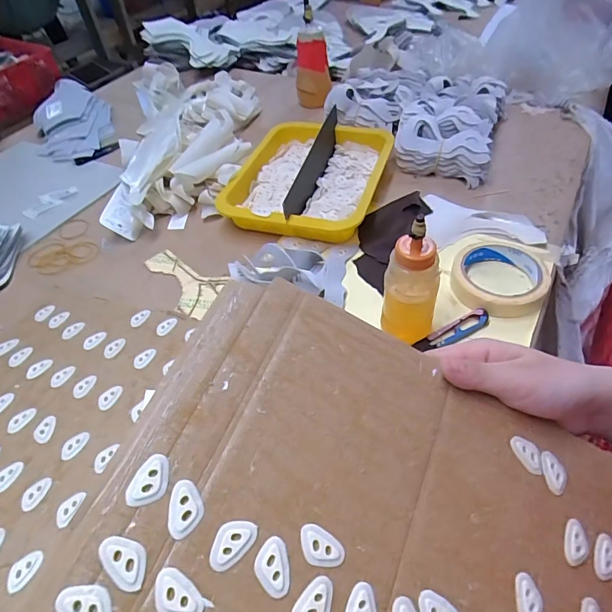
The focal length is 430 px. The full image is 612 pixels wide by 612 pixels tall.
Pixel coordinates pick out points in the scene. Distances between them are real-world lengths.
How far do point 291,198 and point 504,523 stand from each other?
46.7 cm

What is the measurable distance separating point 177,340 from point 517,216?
43.6 centimetres

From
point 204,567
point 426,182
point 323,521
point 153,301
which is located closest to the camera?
point 204,567

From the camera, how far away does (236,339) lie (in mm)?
261

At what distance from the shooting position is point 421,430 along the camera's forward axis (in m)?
0.269

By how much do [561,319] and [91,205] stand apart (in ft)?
2.251

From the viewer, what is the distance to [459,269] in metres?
0.468

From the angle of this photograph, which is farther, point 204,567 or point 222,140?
point 222,140

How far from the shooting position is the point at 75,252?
576mm

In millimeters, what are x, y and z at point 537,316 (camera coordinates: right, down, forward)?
(237, 11, 440)

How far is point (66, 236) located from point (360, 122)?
0.490 meters

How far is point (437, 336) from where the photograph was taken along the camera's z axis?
438 millimetres

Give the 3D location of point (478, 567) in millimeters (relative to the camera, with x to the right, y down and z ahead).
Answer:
(99, 149, 246)

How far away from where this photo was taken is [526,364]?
28.5 cm

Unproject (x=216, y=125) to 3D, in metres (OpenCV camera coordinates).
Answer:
(-0.141, -0.286, 0.683)

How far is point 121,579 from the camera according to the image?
199 mm

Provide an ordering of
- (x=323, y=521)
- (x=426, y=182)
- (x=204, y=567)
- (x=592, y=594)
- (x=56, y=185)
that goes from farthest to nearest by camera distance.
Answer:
(x=56, y=185), (x=426, y=182), (x=592, y=594), (x=323, y=521), (x=204, y=567)

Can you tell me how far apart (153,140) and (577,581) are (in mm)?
693

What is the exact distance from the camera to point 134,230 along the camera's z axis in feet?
1.907

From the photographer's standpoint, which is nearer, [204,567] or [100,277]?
[204,567]

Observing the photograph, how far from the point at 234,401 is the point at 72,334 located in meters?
0.306

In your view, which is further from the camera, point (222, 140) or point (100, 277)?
point (222, 140)

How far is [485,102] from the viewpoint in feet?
2.165
